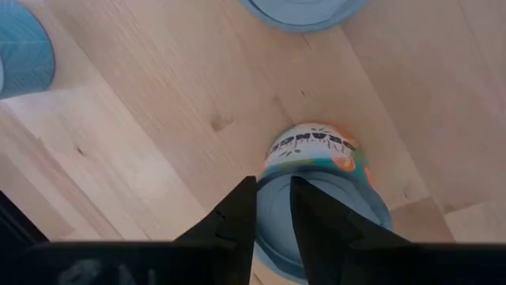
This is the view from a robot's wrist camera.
[request] Say whether the arm needs to shift left or right to align with the teal-labelled can at x=27, y=55.
[reply] Left.
[request] Estimate the camera's range to the teal-labelled can at x=27, y=55. Roughly is fine.
[reply] Approximately 157 mm.
[request] Which direction, up or down in its own view, must the hand go to point right at the teal-labelled can at x=27, y=55?
[reply] Up.
